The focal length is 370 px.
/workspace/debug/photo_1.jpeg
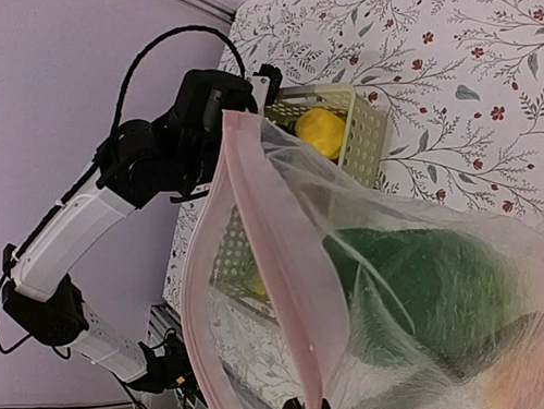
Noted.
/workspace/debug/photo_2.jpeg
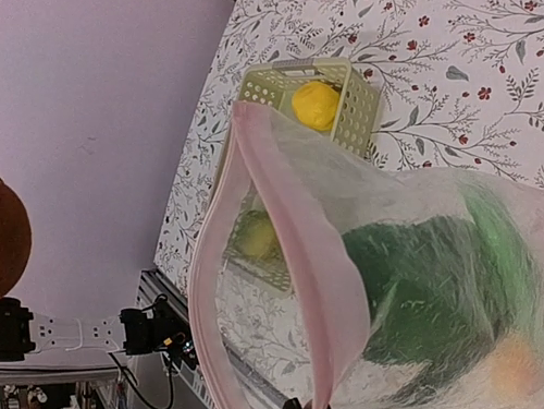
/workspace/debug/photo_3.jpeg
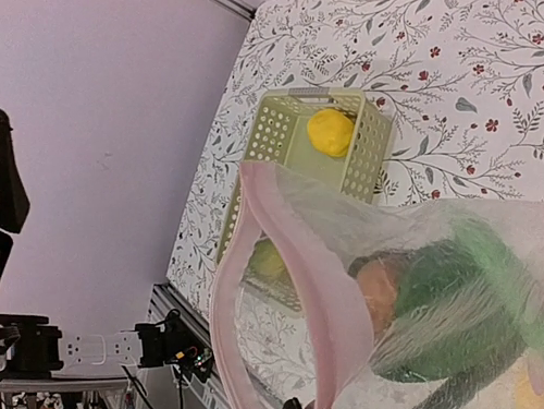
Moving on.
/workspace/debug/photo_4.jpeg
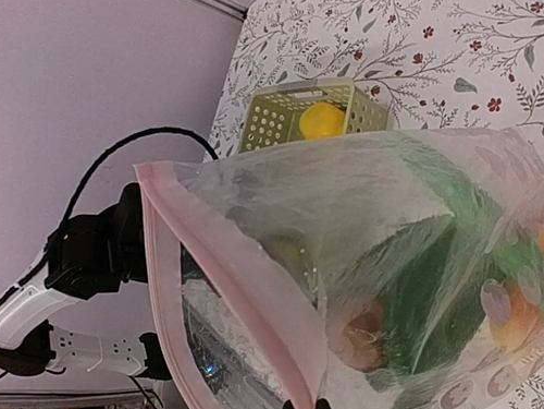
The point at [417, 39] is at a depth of 16.7 inches.
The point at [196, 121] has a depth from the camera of 33.8 inches.
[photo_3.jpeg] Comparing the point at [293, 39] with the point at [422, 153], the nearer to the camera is the point at [422, 153].
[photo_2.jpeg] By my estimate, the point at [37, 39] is 23.4 inches from the camera.
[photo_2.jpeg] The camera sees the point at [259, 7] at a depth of 27.7 inches.
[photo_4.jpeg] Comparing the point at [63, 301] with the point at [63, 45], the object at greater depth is the point at [63, 45].
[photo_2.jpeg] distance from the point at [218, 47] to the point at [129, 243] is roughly 19.8 inches
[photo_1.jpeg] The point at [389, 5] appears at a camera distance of 18.0 inches.
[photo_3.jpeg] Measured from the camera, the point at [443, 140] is 16.6 inches away.
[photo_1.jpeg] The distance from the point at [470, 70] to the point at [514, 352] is 11.9 inches.
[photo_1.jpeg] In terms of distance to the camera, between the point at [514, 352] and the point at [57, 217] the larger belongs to the point at [57, 217].
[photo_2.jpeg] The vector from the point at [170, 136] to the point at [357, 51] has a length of 19.9 inches.
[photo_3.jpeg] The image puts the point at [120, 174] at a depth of 31.1 inches.
